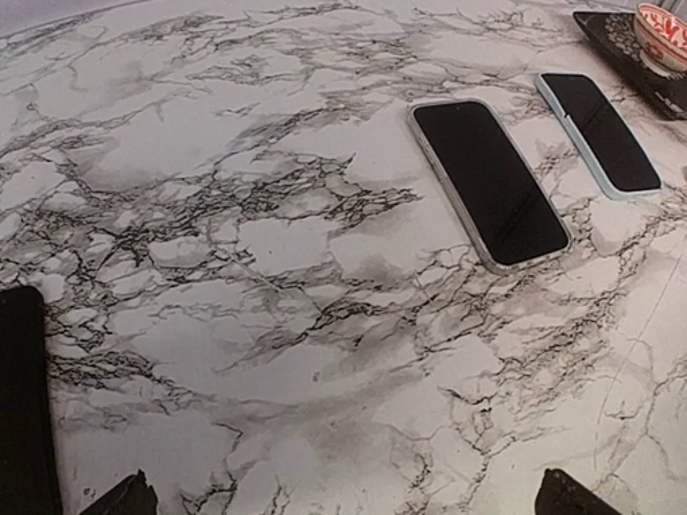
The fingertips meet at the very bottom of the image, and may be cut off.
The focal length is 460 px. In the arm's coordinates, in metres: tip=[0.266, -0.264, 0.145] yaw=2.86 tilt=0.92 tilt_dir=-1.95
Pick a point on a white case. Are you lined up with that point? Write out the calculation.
White case: pixel (435, 165)
Spot straight below the gripper: (314, 497)
Error right in the picture ≈ 0.084 m
Error up in the picture ≈ 0.217 m
Picture right, in the arm's axes = (cos(yaw), sin(yaw)) = (cos(2.86), sin(2.86)) = (-0.961, 0.278)
Picture up, in the arm's axes = (-sin(yaw), cos(yaw)) = (-0.278, -0.961)
Move = error right * picture right + error up * picture up = 0.084 * (-0.961, 0.278) + 0.217 * (-0.278, -0.961) = (-0.141, -0.185) m
New position = tip + move = (0.266, -0.264) + (-0.141, -0.185) = (0.125, -0.449) m
Length of the move = sqrt((-0.141)^2 + (-0.185)^2) = 0.233 m
Lined up (within 0.02 m)? 0.233 >= 0.02, so no
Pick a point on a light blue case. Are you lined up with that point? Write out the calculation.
Light blue case: pixel (609, 189)
Spot straight below the gripper: (314, 497)
Error right in the picture ≈ 0.239 m
Error up in the picture ≈ 0.213 m
Picture right, in the arm's axes = (cos(yaw), sin(yaw)) = (cos(2.86), sin(2.86)) = (-0.961, 0.278)
Picture up, in the arm's axes = (-sin(yaw), cos(yaw)) = (-0.278, -0.961)
Move = error right * picture right + error up * picture up = 0.239 * (-0.961, 0.278) + 0.213 * (-0.278, -0.961) = (-0.289, -0.138) m
New position = tip + move = (0.266, -0.264) + (-0.289, -0.138) = (-0.023, -0.402) m
Length of the move = sqrt((-0.289)^2 + (-0.138)^2) = 0.320 m
Lined up (within 0.02 m)? 0.320 >= 0.02, so no
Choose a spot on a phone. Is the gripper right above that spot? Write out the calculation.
Phone: pixel (513, 225)
Spot straight below the gripper: (314, 497)
Error right in the picture ≈ 0.133 m
Error up in the picture ≈ 0.167 m
Picture right, in the arm's axes = (cos(yaw), sin(yaw)) = (cos(2.86), sin(2.86)) = (-0.961, 0.278)
Picture up, in the arm's axes = (-sin(yaw), cos(yaw)) = (-0.278, -0.961)
Move = error right * picture right + error up * picture up = 0.133 * (-0.961, 0.278) + 0.167 * (-0.278, -0.961) = (-0.174, -0.124) m
New position = tip + move = (0.266, -0.264) + (-0.174, -0.124) = (0.092, -0.388) m
Length of the move = sqrt((-0.174)^2 + (-0.124)^2) = 0.214 m
Lined up (within 0.02 m)? 0.214 >= 0.02, so no
